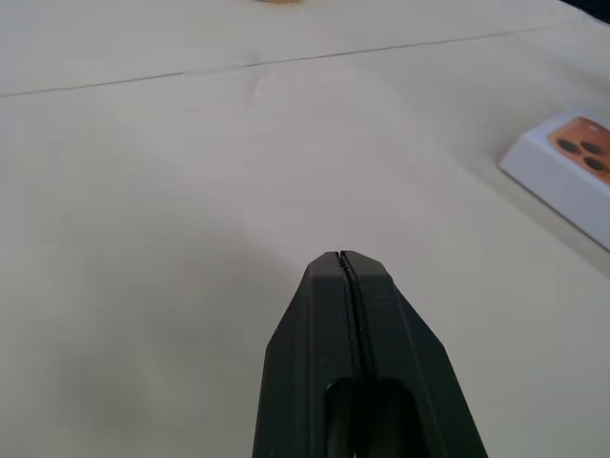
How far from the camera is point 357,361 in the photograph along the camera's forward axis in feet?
0.20

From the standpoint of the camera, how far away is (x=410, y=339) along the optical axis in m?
0.06

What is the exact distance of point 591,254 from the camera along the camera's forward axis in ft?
0.75

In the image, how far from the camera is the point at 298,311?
0.237 ft

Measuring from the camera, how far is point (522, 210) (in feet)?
0.79

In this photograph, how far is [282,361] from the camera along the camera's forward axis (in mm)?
63

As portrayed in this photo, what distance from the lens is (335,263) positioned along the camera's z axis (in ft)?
0.28

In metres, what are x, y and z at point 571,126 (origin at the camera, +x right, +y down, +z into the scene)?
(0.178, -0.070, 0.248)

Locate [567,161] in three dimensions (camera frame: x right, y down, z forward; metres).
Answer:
(0.156, -0.041, 0.221)

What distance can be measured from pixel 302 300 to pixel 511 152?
0.23 meters

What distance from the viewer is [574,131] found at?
0.804 ft

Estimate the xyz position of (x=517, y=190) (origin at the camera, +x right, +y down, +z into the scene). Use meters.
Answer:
(0.142, -0.027, 0.251)

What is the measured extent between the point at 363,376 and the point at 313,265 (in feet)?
0.10

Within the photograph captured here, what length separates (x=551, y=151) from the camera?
8.87 inches
